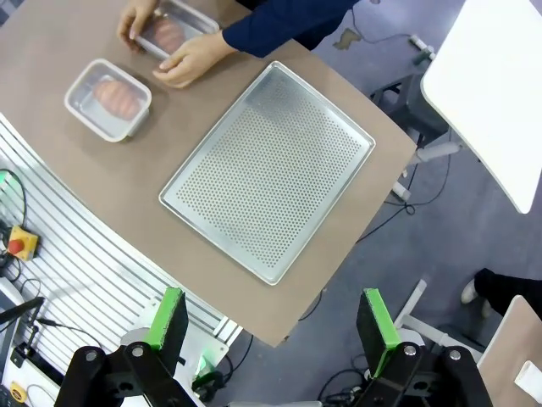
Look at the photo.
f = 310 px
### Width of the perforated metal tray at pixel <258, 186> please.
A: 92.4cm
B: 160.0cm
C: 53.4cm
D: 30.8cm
D

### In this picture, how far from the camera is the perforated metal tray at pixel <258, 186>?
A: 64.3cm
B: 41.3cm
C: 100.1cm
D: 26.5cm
A

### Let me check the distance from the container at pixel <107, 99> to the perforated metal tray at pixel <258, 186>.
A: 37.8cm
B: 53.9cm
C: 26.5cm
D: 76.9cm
A

